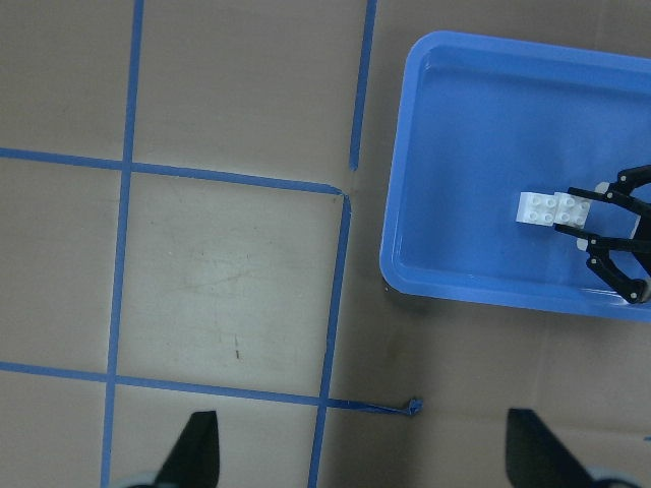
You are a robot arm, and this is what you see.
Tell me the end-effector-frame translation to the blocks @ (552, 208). 22.2 cm right, 6.1 cm up, 33.8 cm forward
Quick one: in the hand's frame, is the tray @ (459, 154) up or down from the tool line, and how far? 11.9 cm up
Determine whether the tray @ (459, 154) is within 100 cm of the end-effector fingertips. yes
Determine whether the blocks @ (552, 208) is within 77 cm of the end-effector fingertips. yes
